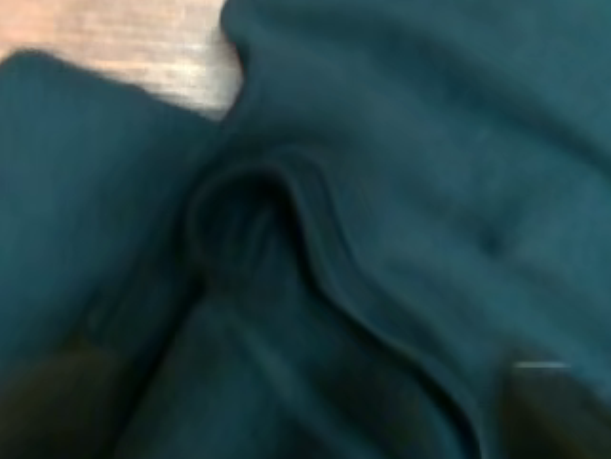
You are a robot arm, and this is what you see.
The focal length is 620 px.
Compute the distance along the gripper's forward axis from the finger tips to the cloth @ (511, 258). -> Still 8.8 cm.
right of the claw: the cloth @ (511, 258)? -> Yes
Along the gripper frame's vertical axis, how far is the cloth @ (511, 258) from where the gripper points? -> Shift 4.6 cm down.
